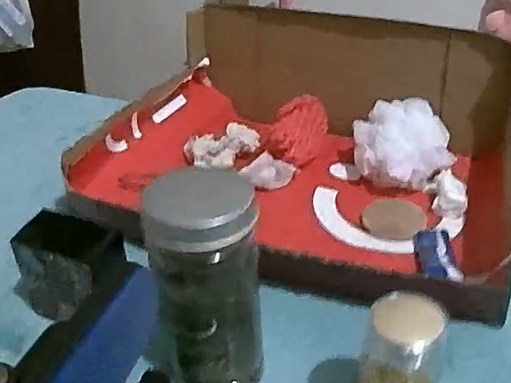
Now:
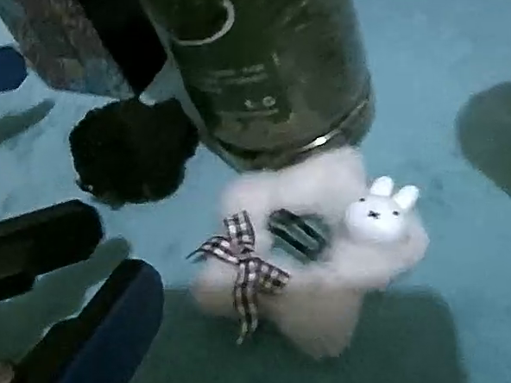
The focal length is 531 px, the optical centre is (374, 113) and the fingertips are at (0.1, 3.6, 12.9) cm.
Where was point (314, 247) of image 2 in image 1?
out of view
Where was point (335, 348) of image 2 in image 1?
out of view
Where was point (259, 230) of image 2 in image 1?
out of view
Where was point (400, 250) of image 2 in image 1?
out of view
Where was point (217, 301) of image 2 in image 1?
out of view
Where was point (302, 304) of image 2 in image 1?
out of view
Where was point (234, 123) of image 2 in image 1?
[200, 371]
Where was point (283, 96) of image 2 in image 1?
[227, 362]
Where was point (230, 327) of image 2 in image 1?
out of view
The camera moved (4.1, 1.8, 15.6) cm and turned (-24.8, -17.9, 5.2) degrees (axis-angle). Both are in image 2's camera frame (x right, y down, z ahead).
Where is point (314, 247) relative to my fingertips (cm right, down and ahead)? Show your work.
Match in image 1: out of view, so can't triangulate
Depth by eye ≈ 13.2 cm
Right of the camera = (x - centre x) * depth / focal length = (314 - 374) * 13.2 / 531 = -1.5 cm
Down from the camera = (y - centre y) * depth / focal length = (247 - 113) * 13.2 / 531 = 3.3 cm
From the fingertips = (right, down, depth) - fingertips = (-1.5, 3.3, 13.2) - (0.1, 3.6, 12.9) = (-1.6, -0.3, 0.3) cm
Between the fingers? yes
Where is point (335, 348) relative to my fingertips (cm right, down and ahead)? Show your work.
Match in image 1: out of view, so can't triangulate
Depth by eye ≈ 11.7 cm
Right of the camera ≈ -0.9 cm
Down from the camera ≈ 5.6 cm
From the fingertips = (right, down, depth) - fingertips = (-0.9, 5.6, 11.7) - (0.1, 3.6, 12.9) = (-1.0, 2.0, -1.2) cm
Between the fingers? maybe
